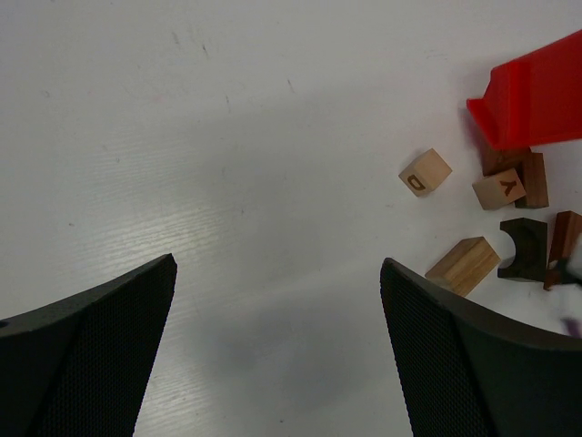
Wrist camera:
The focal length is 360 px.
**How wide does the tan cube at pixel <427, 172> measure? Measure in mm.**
41 mm.

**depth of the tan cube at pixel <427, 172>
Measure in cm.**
33.0 cm.

